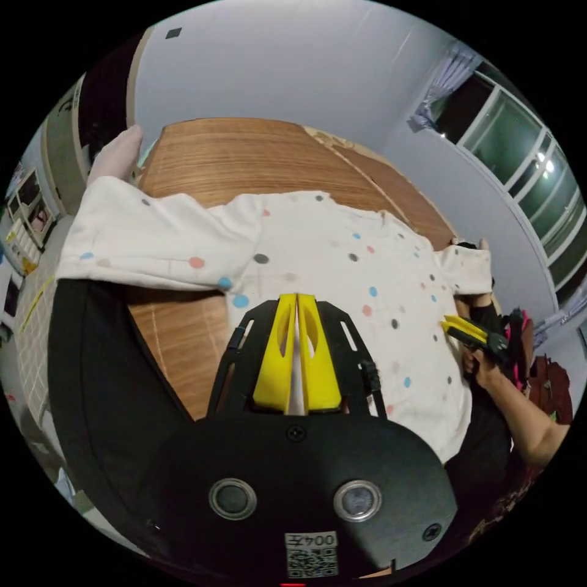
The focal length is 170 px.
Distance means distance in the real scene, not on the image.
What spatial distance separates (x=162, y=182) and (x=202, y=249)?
0.969ft

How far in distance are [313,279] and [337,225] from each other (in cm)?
17.7

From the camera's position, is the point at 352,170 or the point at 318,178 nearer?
the point at 318,178

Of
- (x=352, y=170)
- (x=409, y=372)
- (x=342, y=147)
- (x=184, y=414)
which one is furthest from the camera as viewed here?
(x=342, y=147)

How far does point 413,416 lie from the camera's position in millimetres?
239

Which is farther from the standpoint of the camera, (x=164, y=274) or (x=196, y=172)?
(x=196, y=172)

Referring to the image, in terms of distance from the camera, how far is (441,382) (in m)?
0.291

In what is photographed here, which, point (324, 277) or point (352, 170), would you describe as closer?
point (324, 277)

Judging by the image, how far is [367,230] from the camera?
41.7 cm

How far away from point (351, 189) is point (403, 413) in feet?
2.140

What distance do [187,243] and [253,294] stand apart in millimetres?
125

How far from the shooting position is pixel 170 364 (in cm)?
17.8

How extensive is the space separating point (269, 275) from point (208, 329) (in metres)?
0.122

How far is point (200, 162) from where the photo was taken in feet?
1.194

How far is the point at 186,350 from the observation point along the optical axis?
19.1cm

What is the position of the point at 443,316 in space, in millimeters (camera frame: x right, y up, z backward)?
(416, -47, -382)

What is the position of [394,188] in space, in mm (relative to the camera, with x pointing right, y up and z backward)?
(525, 595, -729)

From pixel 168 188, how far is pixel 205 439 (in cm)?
46.9

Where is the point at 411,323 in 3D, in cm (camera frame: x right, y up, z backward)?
(25.7, -5.2, -33.3)

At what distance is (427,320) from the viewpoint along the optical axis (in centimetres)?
35.3

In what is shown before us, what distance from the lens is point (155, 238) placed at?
0.632ft

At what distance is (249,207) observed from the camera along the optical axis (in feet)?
0.982

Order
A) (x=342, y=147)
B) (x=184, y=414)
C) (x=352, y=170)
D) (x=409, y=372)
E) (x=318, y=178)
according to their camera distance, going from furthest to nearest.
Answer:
(x=342, y=147), (x=352, y=170), (x=318, y=178), (x=409, y=372), (x=184, y=414)
